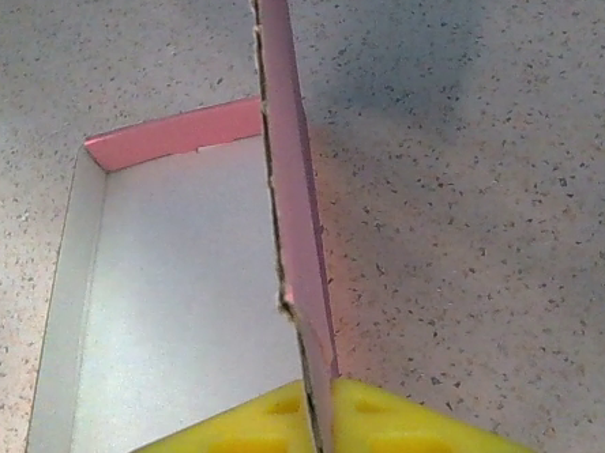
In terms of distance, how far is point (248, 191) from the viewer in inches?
12.37

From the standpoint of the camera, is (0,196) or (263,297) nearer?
(263,297)

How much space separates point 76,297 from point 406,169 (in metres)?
0.21

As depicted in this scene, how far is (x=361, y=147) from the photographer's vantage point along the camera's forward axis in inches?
11.82

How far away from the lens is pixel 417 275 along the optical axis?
0.26 metres

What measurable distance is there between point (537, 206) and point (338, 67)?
0.15 metres

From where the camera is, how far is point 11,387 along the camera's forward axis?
0.33 m

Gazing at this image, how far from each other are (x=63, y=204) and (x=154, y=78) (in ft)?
0.36

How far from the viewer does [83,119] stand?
1.282 ft

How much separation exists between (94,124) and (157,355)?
0.18 m

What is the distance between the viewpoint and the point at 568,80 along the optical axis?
0.27 meters

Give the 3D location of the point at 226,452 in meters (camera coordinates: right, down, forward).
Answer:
(-0.010, 0.030, 0.072)

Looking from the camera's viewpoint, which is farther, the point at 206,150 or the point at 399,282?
the point at 206,150

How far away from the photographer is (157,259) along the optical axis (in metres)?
0.32

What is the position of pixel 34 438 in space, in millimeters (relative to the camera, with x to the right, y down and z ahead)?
(-136, 108, 277)

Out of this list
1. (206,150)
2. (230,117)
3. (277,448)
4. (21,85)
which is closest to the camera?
(277,448)

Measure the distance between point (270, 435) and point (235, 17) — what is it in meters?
0.35

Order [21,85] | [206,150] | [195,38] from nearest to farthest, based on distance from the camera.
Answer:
[206,150] < [195,38] < [21,85]

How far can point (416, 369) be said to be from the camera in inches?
9.76

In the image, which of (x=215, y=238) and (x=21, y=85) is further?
(x=21, y=85)

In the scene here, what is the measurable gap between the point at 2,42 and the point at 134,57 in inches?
6.17

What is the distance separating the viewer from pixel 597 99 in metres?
0.26

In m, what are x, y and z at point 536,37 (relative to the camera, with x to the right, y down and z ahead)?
(0.129, -0.105, 0.286)
